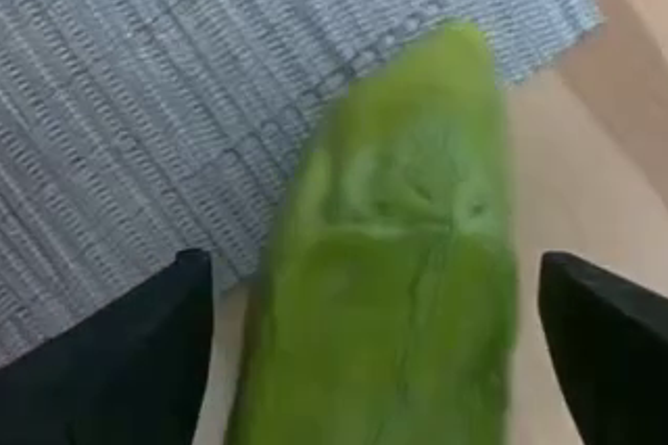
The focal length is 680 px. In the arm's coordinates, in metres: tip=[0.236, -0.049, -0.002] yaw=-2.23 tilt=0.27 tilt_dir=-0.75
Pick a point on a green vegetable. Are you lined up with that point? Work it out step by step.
Green vegetable: pixel (391, 301)
Spot straight below the gripper: (388, 277)
Offset right in the picture ≈ -0.001 m
Offset up in the picture ≈ 0.001 m
Picture right, in the arm's axes = (cos(yaw), sin(yaw)) = (cos(-2.23), sin(-2.23)) = (-0.612, -0.790)
Picture up, in the arm's axes = (-sin(yaw), cos(yaw)) = (0.790, -0.612)
Move = offset right × picture right + offset up × picture up = -0.001 × (-0.612, -0.790) + 0.001 × (0.790, -0.612) = (0.001, 0.000) m
New position = tip + move = (0.236, -0.049) + (0.001, 0.000) = (0.237, -0.049) m
Distance to move = √(0.001² + 0.000²) = 0.001 m
Lined up (within 0.02 m)? 0.001 < 0.02, so yes
